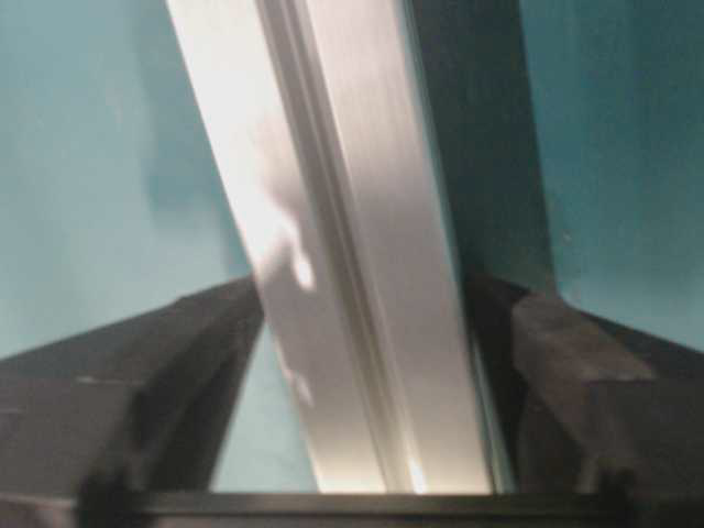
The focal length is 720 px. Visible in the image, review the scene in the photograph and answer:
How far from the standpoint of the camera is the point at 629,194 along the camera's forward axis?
156 mm

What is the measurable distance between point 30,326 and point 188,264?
4.6 centimetres

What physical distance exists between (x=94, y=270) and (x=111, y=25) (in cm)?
5.7

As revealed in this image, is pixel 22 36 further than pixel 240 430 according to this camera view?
No

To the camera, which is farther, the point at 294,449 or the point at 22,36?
the point at 294,449

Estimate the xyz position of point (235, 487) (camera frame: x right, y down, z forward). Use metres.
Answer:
(-0.031, 0.059, 0.197)

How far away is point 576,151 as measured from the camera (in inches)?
6.01

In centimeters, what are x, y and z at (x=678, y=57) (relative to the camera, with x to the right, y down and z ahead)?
(6.7, -4.4, 14.4)

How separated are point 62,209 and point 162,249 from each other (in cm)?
2.4

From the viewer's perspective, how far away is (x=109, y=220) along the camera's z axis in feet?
0.55

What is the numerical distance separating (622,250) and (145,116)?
11.0 cm

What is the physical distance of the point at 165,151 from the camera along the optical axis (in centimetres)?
15.8

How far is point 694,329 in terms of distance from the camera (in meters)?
0.17

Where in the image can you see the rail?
[341, 253]

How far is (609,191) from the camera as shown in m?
0.16

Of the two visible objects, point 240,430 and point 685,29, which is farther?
point 240,430

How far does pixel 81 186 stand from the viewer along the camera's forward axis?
163mm

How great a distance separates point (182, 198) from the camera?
6.42 inches
